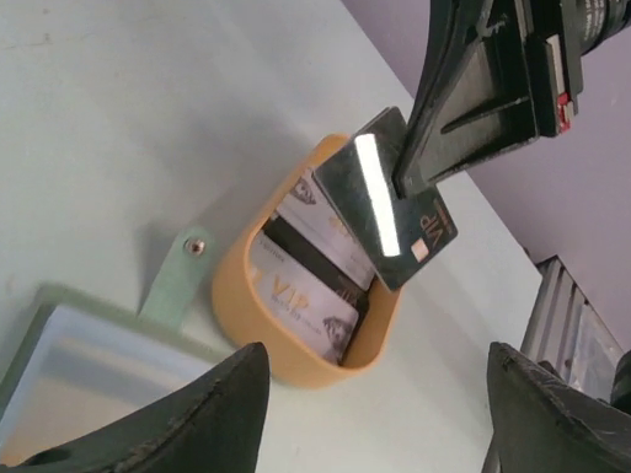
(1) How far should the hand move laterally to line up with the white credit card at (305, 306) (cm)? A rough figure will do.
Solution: Should be 5 cm left.
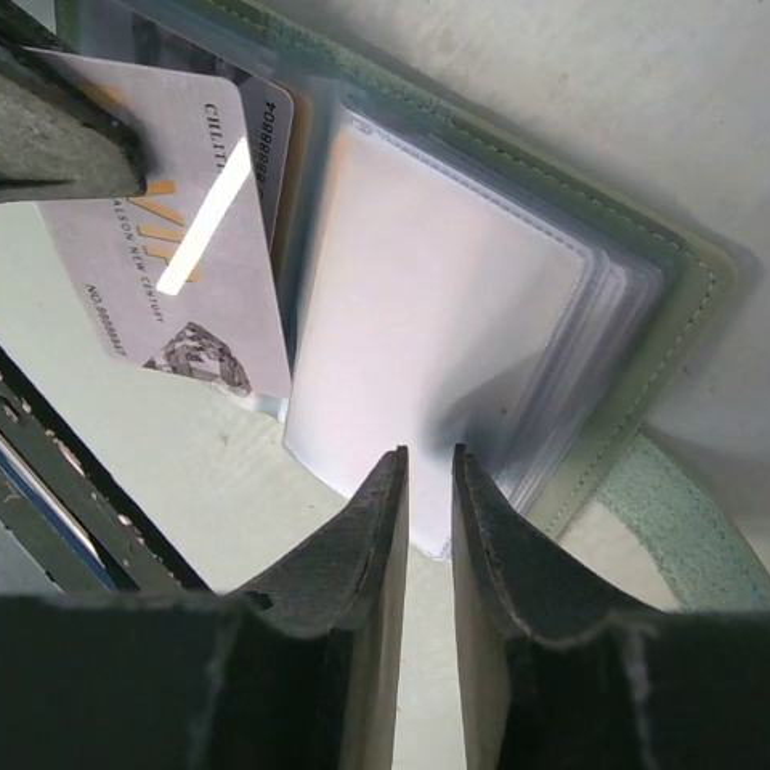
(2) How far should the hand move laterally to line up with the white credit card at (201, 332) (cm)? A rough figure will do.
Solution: Should be 6 cm left.
